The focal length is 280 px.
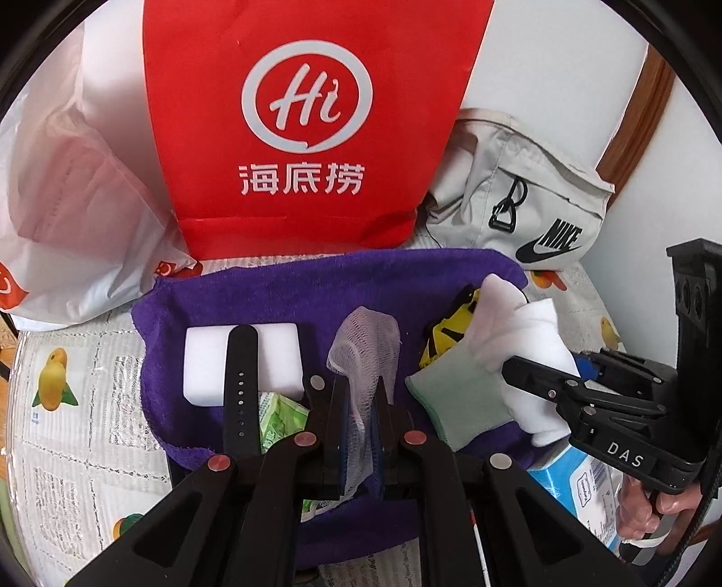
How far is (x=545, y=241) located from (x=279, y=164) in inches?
12.08

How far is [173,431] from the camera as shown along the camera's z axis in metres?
0.130

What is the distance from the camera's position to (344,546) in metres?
0.116

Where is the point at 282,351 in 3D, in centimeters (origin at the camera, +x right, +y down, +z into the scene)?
(-4.8, 2.4, 17.5)

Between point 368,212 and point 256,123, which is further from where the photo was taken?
point 368,212

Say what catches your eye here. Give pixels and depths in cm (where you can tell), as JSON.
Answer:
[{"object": "white sponge block", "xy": [275, 357], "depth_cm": 17.1}, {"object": "purple towel", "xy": [316, 289], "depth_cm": 23.0}, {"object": "black watch strap", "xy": [242, 389], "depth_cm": 14.6}, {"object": "blue-white box", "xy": [573, 483]}, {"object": "white plastic bag", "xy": [77, 194]}, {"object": "red paper bag", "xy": [307, 122], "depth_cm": 15.3}]

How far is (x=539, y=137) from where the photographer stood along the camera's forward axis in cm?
19.7

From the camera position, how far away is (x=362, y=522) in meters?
0.145

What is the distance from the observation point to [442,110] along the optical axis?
0.159 m

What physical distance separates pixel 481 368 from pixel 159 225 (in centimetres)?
29.4

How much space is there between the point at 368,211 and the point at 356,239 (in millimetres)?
34

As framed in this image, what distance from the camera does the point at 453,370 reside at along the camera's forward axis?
0.613 ft

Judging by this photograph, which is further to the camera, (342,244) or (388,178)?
(342,244)

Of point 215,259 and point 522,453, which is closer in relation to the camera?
point 522,453

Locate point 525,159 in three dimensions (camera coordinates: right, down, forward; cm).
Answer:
(17.3, -15.7, 21.1)

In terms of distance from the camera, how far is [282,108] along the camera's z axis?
0.459 ft

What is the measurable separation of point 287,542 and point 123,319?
0.253m

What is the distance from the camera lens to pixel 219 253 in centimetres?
24.2
